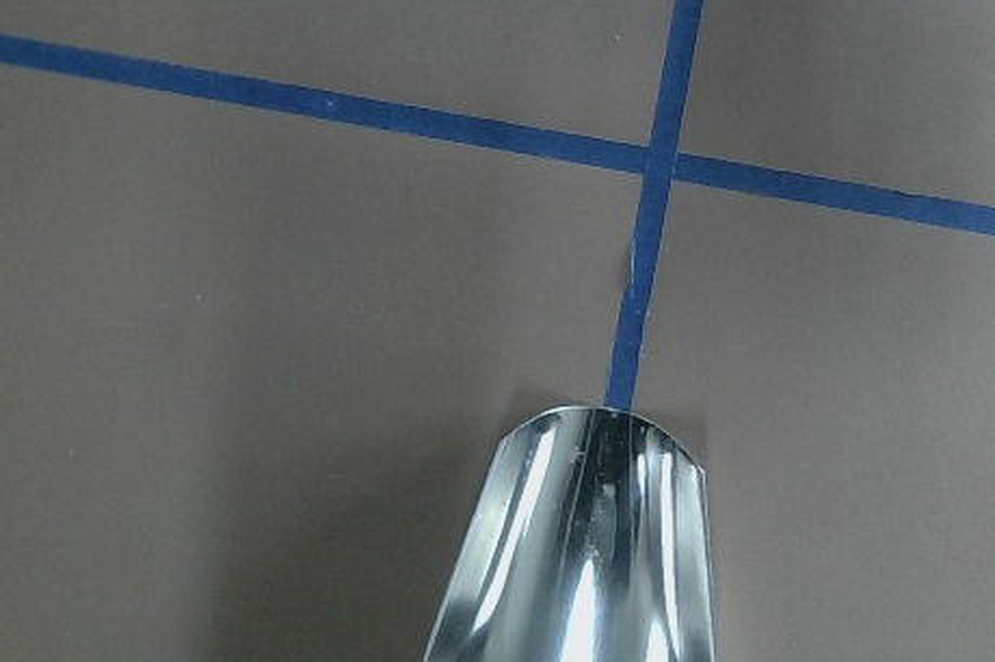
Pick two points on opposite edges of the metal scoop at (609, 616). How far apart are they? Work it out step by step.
Actual size ≈ 9.1 cm
Endpoints: (440, 616), (712, 616)
Size in the image = 712 - 440 = 272 px
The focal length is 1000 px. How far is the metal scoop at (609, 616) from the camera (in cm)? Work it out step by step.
Depth = focal length * actual size / size in the image = 1000 * 9.1 / 272 = 33.5 cm
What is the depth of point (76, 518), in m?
0.35
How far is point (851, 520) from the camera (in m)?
0.36
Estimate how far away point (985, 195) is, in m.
0.36
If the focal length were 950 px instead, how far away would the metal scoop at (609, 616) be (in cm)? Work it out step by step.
Depth = focal length * actual size / size in the image = 950 * 9.1 / 272 = 31.8 cm
